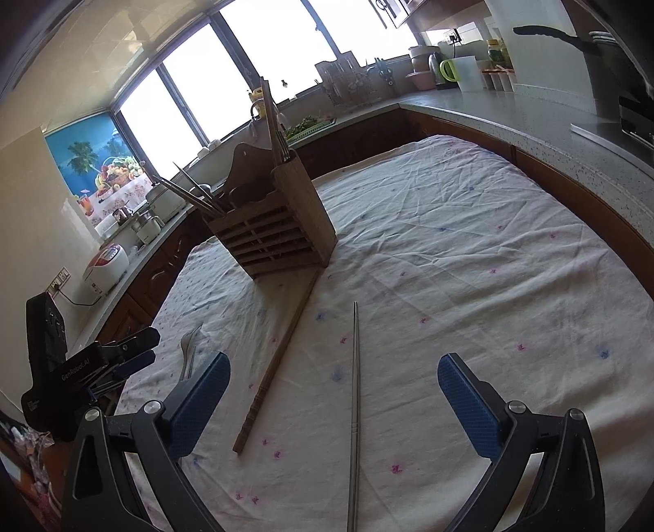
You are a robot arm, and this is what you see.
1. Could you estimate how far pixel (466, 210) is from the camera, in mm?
Roughly 275 mm.
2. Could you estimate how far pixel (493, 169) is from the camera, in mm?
Roughly 307 mm.
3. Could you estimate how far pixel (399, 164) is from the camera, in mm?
Roughly 470 mm.
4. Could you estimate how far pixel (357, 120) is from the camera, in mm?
Roughly 1060 mm.
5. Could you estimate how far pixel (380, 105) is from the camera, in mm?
Roughly 1105 mm.
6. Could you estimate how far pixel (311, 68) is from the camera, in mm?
Roughly 1362 mm.
